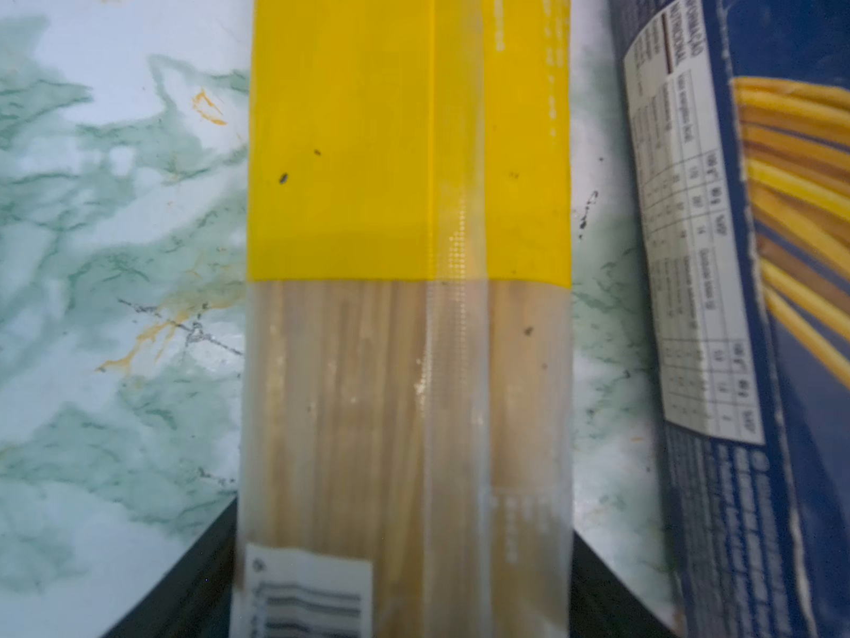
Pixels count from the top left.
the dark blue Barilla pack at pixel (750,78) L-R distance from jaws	Right: 8.3 cm
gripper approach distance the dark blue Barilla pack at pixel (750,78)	3.0 cm
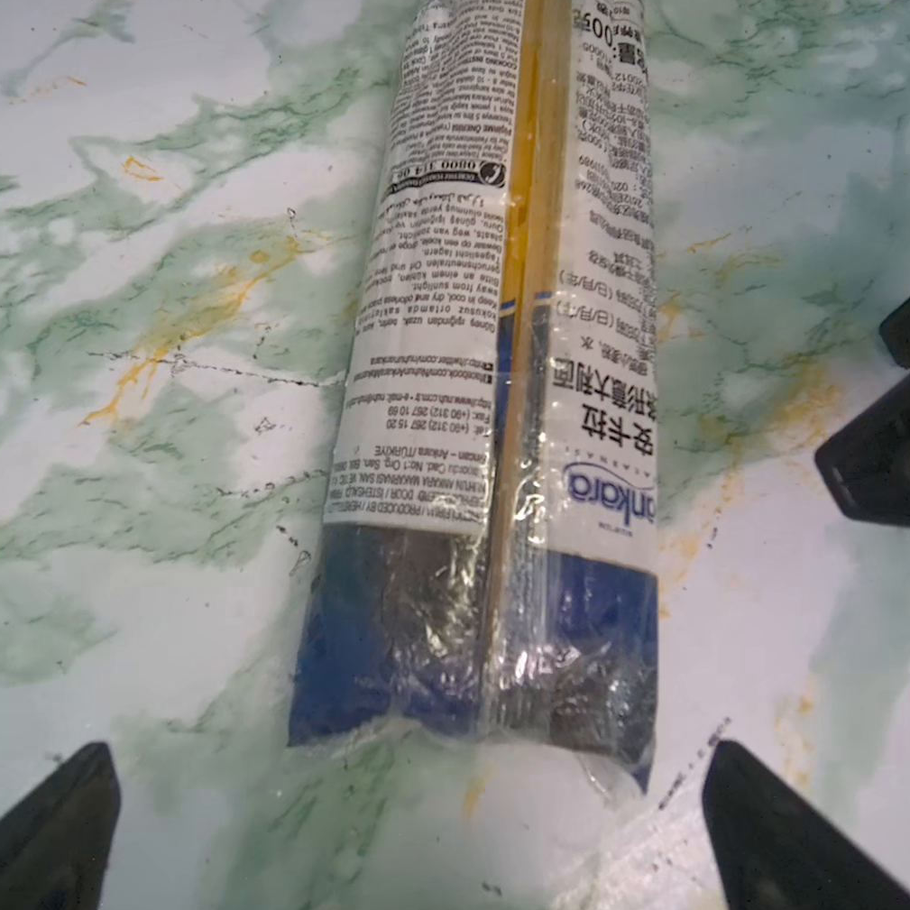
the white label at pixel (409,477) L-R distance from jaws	Right: 0.3 cm
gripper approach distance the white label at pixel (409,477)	5.2 cm
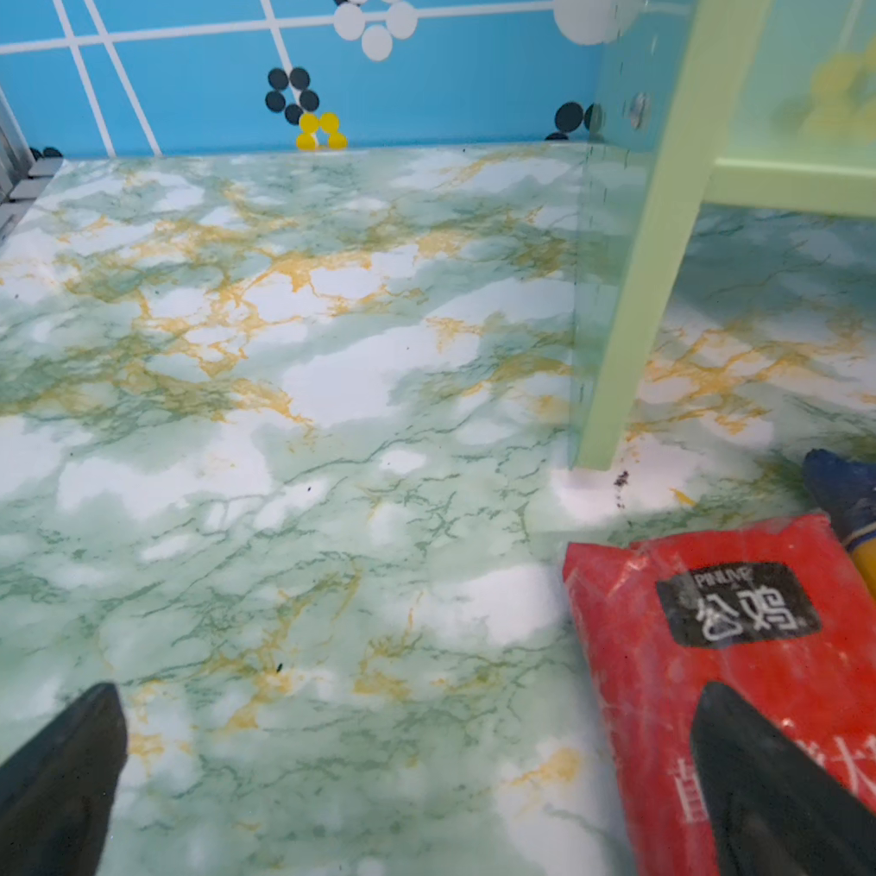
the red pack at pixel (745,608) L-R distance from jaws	Right: 9.6 cm
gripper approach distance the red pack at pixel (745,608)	5.5 cm
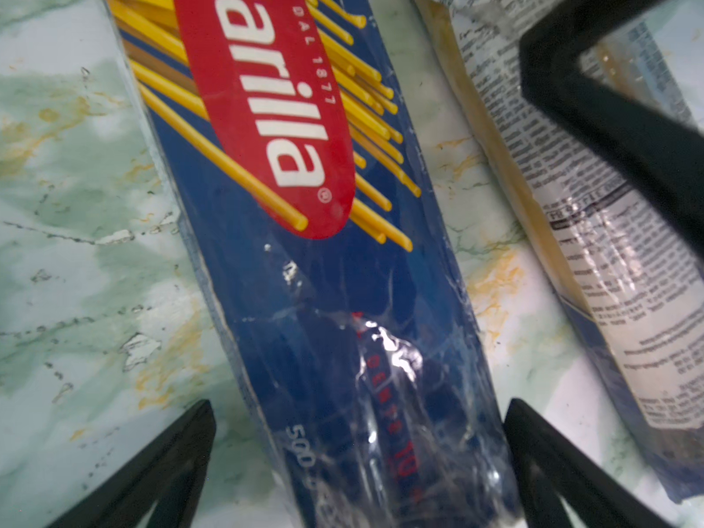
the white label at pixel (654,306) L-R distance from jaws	Right: 10.5 cm
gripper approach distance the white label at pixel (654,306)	2.1 cm
